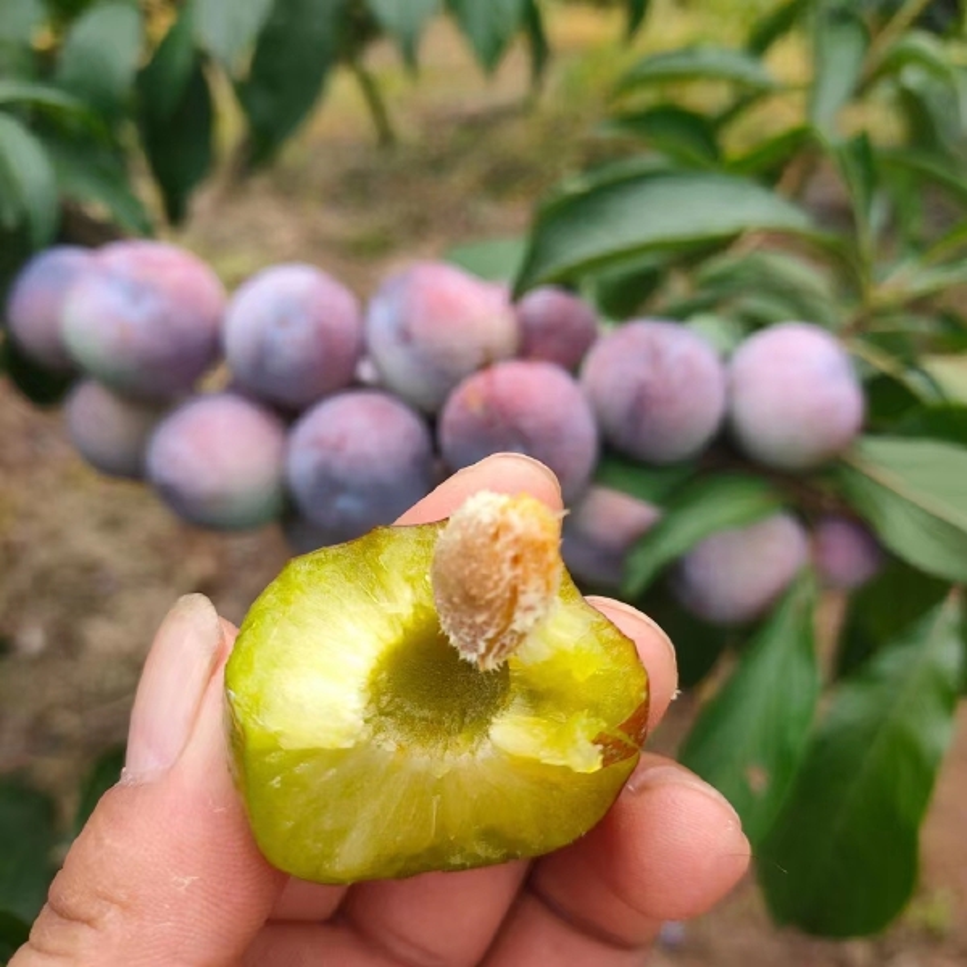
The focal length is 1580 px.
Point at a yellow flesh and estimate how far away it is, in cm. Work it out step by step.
Position in the image: (419, 721)
Opposite edges: (229, 698), (635, 747)
Apparent size = √((635 − 229)² + (747 − 698)²) = 409 px
Real size ≈ 4.7 cm
Depth = focal length × real size ÷ apparent size = 1580 × 4.7 ÷ 409 = 18.2 cm
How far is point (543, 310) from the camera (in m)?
0.254
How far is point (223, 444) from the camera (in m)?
0.246
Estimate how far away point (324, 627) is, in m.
0.182
